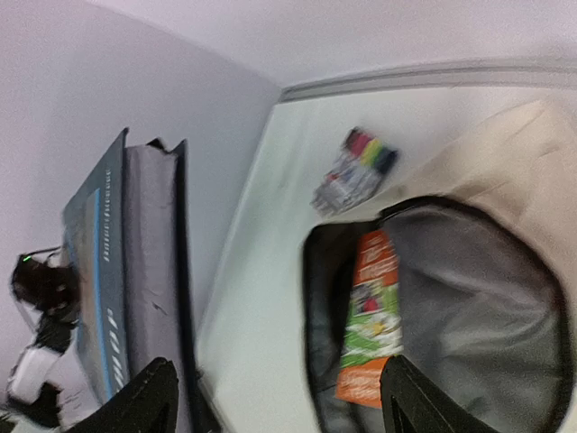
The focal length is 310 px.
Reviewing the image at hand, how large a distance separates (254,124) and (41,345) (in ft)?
2.135

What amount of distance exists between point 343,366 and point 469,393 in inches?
6.57

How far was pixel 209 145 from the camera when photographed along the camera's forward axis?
2.255 ft

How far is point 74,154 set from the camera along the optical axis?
0.548 metres

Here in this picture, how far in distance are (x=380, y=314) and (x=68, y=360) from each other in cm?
68.6

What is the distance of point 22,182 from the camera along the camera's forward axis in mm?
501

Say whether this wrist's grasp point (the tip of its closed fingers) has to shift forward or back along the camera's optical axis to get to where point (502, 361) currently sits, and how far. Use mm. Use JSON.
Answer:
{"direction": "forward", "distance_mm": 77}

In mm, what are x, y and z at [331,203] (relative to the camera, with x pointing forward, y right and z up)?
(498, 79, 23)

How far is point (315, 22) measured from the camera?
1.411ft

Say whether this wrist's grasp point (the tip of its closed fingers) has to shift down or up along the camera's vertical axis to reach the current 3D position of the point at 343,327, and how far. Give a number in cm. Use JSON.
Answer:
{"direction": "down", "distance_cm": 7.6}

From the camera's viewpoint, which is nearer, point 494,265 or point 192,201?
point 494,265

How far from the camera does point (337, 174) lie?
501mm

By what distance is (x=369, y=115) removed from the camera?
0.474 meters

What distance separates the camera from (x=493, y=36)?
0.277 metres

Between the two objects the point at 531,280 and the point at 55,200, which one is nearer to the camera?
the point at 531,280

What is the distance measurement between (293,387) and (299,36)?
607 mm

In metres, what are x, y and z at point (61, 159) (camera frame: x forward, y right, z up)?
(0.536, -0.466, 0.123)

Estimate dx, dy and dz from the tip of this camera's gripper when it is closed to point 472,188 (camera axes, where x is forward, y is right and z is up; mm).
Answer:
(166, 181, 79)

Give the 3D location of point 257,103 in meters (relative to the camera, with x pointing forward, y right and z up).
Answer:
(0.716, -0.060, 0.276)

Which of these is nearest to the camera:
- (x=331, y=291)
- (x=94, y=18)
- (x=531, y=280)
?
(x=531, y=280)

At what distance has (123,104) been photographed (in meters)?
0.575

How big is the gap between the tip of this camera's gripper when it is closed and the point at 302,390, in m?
0.417

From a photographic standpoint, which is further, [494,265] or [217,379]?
[217,379]

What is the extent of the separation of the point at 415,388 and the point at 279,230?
1.821 feet

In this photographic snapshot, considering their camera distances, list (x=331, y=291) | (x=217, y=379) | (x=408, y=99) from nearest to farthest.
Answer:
(x=331, y=291), (x=408, y=99), (x=217, y=379)

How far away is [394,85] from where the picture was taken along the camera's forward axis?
1.472ft

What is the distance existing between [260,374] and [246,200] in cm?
40.7
